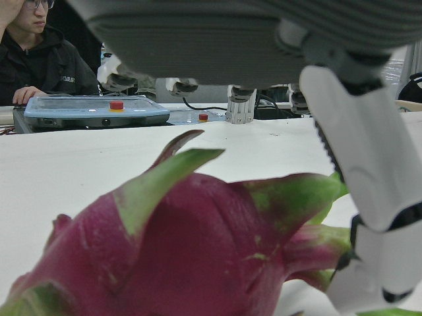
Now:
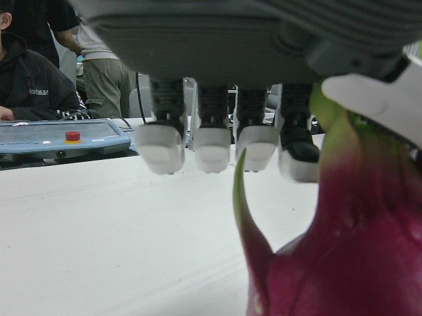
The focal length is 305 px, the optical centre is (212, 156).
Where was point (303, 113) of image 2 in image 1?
out of view
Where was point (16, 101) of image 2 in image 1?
[49, 85]
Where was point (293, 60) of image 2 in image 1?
on the gripper
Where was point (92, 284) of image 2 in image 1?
hidden
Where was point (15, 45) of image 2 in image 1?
[49, 31]
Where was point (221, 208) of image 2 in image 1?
[272, 164]
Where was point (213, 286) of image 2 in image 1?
hidden
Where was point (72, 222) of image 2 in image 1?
[134, 169]
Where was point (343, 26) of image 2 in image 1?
on the gripper
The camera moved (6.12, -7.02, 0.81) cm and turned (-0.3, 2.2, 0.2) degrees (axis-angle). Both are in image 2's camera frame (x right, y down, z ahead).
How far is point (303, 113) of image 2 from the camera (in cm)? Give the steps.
In image 1: out of view, so can't triangulate
Depth by eye ≈ 14.0 cm
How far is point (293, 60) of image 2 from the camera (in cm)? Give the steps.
In image 1: it moves with the camera, so can't triangulate
Depth by eye ≈ 8.6 cm
